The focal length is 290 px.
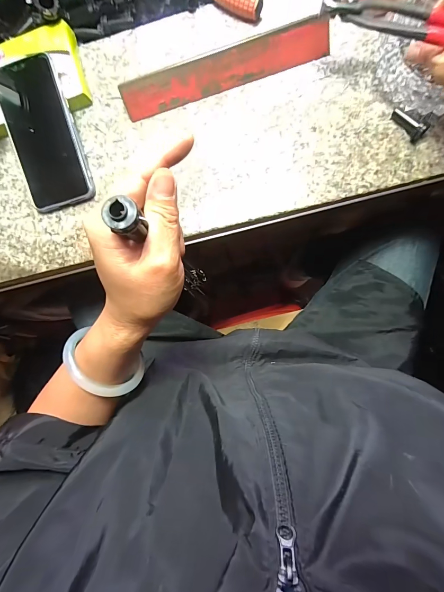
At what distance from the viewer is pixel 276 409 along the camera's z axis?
26.2 centimetres

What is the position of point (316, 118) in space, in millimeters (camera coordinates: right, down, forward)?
(103, -193, 321)

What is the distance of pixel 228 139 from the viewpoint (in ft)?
1.084

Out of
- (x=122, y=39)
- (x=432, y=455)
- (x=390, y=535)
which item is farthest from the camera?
(x=122, y=39)

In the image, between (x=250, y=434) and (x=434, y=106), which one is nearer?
(x=250, y=434)

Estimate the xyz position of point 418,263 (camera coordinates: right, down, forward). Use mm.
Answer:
(290, -48, 434)

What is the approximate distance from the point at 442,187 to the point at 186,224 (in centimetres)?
92.3

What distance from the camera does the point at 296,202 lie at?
1.049ft

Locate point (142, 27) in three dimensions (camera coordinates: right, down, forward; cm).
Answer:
(-9.3, -31.4, 34.4)

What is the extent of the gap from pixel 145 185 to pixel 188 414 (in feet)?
0.627

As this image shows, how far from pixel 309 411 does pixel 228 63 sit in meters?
0.360

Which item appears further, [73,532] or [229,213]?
[229,213]

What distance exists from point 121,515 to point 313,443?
0.443 feet

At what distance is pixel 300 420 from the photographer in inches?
9.56

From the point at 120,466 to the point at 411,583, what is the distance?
0.579 feet

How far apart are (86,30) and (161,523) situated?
50.2cm

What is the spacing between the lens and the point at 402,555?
14.9 cm

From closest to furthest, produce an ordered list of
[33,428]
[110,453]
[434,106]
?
[110,453], [33,428], [434,106]

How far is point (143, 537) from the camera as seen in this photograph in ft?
0.554

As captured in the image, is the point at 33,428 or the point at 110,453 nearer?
the point at 110,453

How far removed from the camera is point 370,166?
1.026ft

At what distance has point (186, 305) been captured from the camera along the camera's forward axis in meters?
0.825

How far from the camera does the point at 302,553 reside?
0.155m
